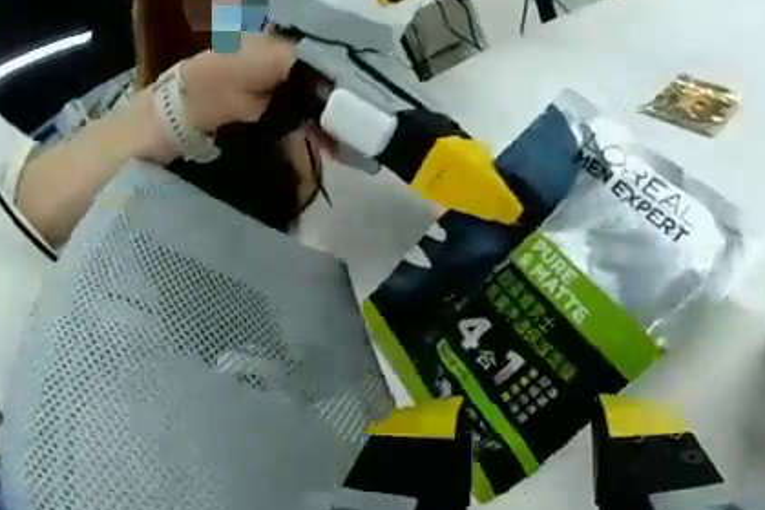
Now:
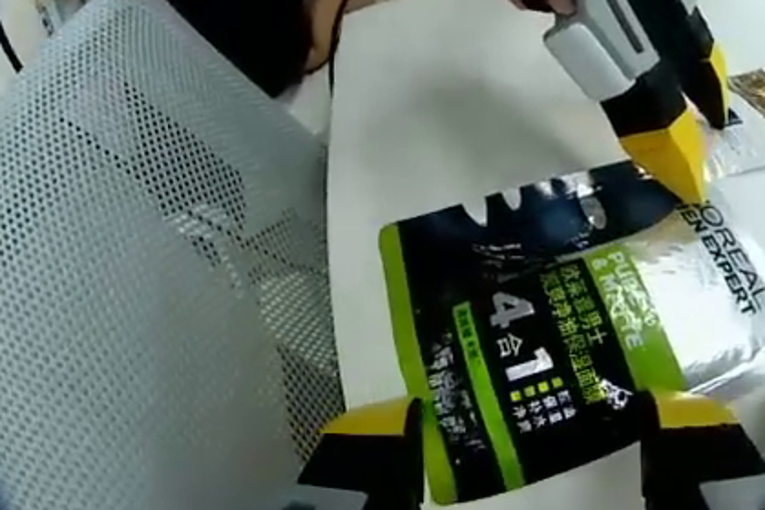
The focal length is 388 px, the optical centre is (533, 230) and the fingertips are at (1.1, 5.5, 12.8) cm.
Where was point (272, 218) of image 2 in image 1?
[313, 338]
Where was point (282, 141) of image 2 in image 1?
[303, 270]
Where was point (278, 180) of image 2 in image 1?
[311, 305]
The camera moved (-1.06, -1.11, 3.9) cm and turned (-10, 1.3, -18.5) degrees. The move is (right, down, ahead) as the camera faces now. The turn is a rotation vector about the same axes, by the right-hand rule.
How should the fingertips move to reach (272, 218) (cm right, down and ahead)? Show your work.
Match in image 1: (313, 338)
Lens distortion: too large to triangulate
Estimated depth ≈ 16.3 cm
Right of the camera ≈ -13.1 cm
Down from the camera ≈ -0.6 cm
Offset = (right, down, depth) − fingertips = (-13.1, -0.6, 16.3) − (1.1, 5.5, 12.8) = (-14.2, -6.1, 3.5) cm
If I closed now, would that point be between the fingertips? no
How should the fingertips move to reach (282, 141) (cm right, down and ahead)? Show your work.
Match in image 1: (303, 270)
Lens distortion: too large to triangulate
Estimated depth ≈ 18.3 cm
Right of the camera ≈ -14.3 cm
Down from the camera ≈ -5.0 cm
Offset = (right, down, depth) − fingertips = (-14.3, -5.0, 18.3) − (1.1, 5.5, 12.8) = (-15.4, -10.5, 5.5) cm
If I closed now, would that point be between the fingertips? no
